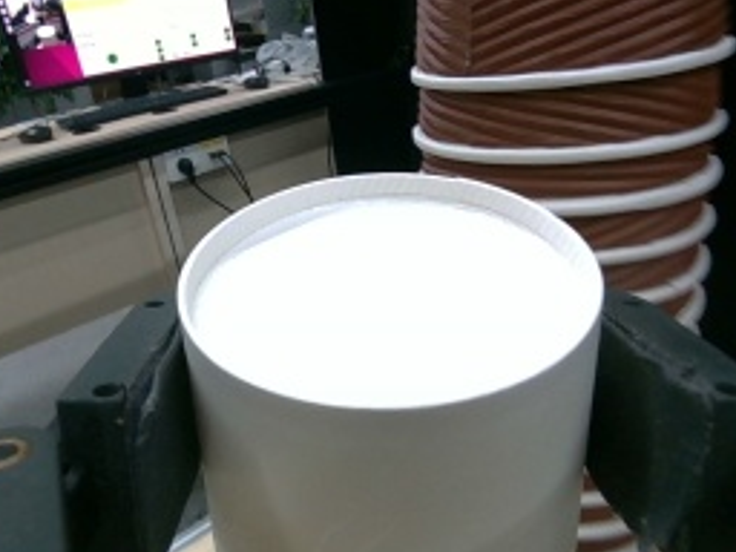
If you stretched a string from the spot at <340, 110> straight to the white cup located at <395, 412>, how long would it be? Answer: 127.3 cm
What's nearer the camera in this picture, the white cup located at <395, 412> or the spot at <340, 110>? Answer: the white cup located at <395, 412>
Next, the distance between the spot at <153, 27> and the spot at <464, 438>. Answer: 180.6 cm
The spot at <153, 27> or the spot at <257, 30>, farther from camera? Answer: the spot at <257, 30>
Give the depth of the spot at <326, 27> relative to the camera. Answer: 117.8 cm
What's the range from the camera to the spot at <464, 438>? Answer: 6.9 cm
